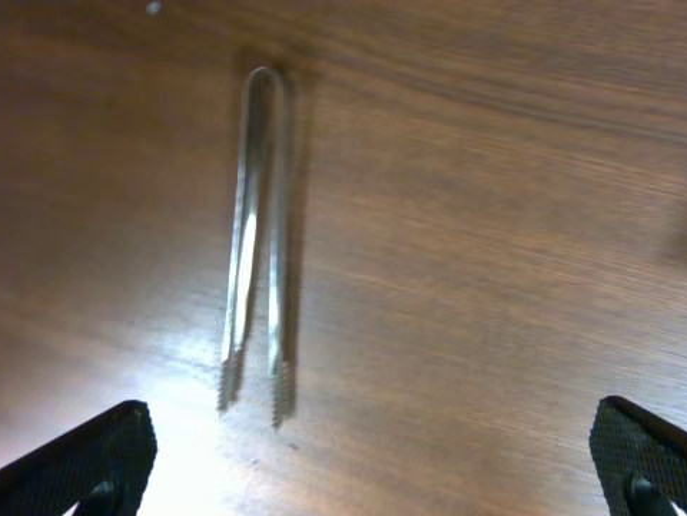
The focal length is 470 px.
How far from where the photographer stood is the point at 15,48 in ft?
0.99

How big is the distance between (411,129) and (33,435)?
394 millimetres

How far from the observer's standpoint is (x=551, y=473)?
10.86 inches

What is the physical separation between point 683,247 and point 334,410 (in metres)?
0.23

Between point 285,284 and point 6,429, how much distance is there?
0.30 metres

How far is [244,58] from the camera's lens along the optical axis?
26.2 centimetres

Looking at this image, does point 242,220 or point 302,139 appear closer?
point 302,139

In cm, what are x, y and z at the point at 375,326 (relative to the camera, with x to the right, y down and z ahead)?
(2.0, 4.1, 28.3)

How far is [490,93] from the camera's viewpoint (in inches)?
9.07

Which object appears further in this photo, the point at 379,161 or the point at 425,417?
the point at 425,417

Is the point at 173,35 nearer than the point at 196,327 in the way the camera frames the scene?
Yes

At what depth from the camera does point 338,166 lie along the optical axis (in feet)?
0.86

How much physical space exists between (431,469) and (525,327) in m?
0.12

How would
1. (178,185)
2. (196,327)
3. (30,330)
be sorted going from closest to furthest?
1. (178,185)
2. (196,327)
3. (30,330)

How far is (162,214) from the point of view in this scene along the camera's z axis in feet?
1.00

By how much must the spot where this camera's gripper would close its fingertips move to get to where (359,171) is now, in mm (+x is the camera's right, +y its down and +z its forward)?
(4, -82, 165)

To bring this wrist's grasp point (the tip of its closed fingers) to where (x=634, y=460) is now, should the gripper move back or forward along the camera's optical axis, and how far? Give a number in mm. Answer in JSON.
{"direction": "back", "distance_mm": 18}

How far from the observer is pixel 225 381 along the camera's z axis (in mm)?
327

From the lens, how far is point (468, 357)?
10.70 inches

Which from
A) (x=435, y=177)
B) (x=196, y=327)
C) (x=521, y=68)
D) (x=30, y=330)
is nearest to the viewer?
(x=521, y=68)

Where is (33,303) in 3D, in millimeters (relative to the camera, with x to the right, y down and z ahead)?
(-229, 33, 358)

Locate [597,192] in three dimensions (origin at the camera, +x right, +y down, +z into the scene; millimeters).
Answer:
(130, -33, 228)

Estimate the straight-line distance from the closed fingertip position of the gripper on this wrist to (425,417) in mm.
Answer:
212

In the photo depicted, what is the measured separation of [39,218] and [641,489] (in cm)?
37.4

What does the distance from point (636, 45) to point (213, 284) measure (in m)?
0.27

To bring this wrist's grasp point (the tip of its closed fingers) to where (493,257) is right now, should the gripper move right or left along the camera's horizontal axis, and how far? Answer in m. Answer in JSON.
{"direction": "right", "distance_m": 0.077}

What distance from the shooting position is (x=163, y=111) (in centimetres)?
28.5
